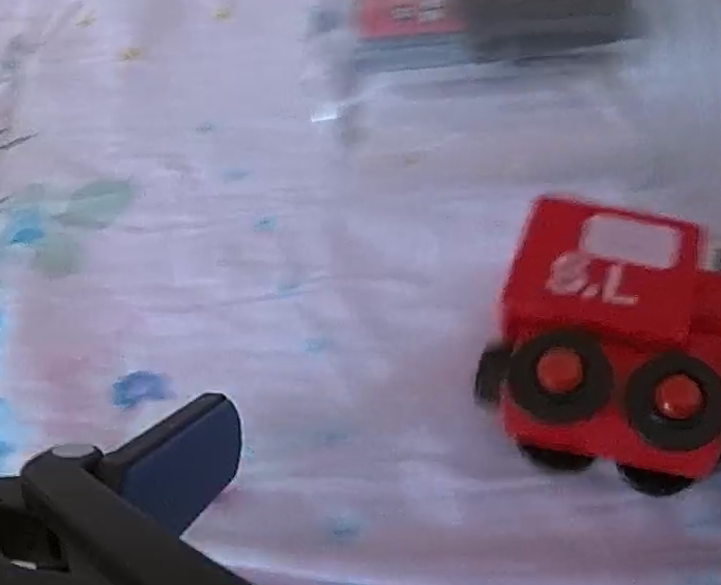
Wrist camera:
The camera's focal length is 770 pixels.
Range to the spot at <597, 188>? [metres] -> The depth is 0.183 m.
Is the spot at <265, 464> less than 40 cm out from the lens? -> Yes
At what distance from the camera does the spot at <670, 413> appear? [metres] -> The depth is 0.120 m.
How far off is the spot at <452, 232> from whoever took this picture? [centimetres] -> Around 18.4 cm.
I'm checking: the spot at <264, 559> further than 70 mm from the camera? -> Yes
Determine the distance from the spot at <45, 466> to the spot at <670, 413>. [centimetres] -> Roughly 9.7 cm in a straight line.
